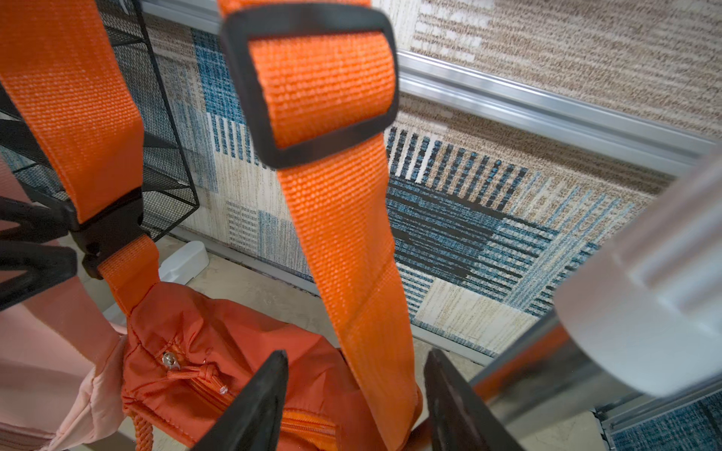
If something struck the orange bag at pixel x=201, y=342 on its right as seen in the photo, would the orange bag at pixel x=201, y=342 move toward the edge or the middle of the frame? the edge
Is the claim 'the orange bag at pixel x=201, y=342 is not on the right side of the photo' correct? yes
